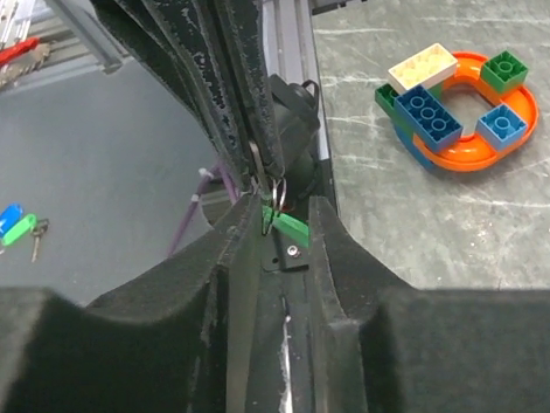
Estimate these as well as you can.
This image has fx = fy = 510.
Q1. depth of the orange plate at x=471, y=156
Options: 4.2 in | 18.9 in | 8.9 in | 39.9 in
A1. 18.9 in

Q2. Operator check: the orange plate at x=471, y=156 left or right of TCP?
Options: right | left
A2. right

